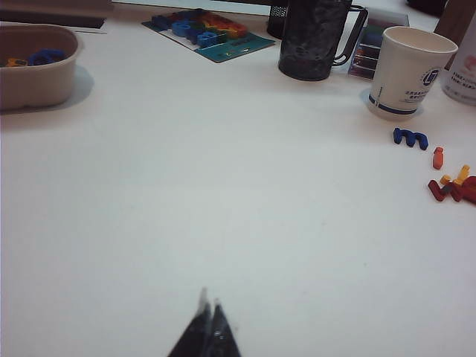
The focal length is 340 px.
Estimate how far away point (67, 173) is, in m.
0.273
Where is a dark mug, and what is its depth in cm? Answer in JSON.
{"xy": [314, 22], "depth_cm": 40.5}
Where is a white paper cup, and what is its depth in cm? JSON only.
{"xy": [413, 56], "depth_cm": 33.6}
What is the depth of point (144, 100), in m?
0.370
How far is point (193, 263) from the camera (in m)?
0.222
